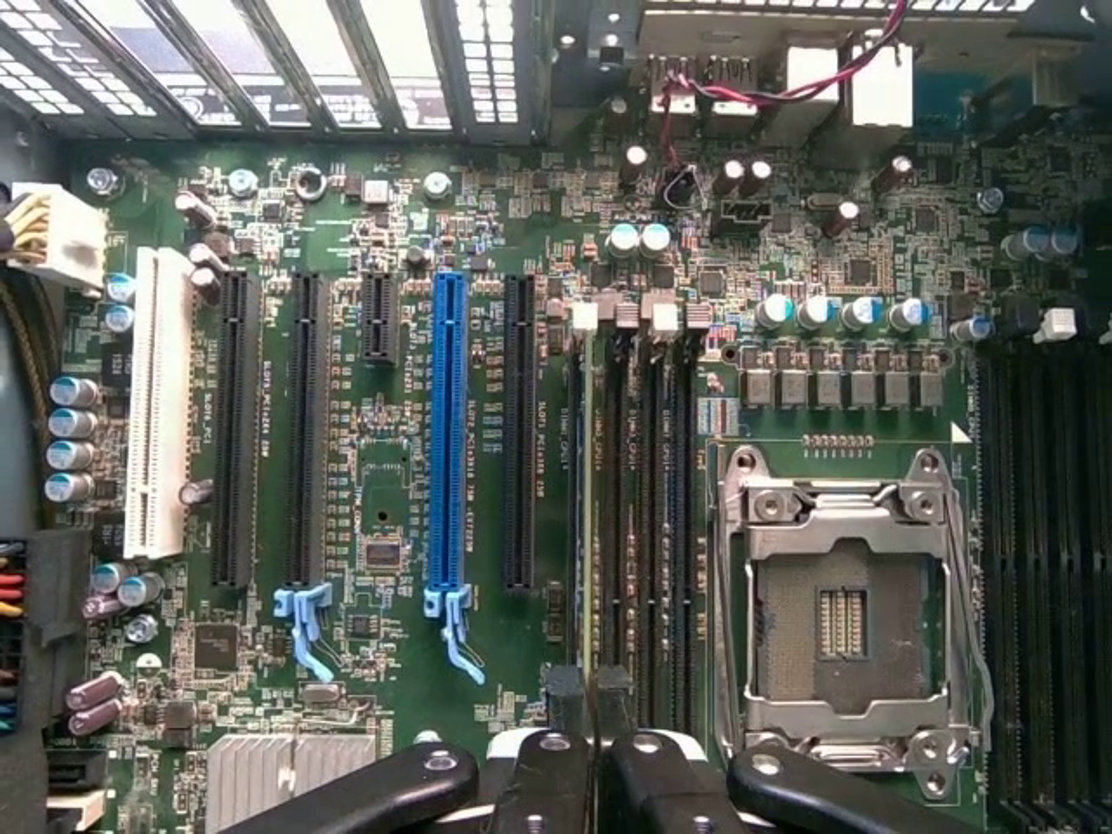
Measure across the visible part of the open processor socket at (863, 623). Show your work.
Real size ≈ 7.8 cm
Opposite edges: (718, 623), (975, 623)
Apparent size = 975 - 718 = 257 px
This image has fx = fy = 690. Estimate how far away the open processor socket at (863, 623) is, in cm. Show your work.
Distance = focal length × real size / apparent size = 690 × 7.8 / 257 = 20.9 cm
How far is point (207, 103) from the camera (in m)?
0.19
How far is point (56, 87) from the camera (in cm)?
18.0
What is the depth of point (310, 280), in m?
0.20
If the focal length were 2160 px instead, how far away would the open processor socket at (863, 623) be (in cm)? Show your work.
Distance = focal length × real size / apparent size = 2160 × 7.8 / 257 = 65.6 cm
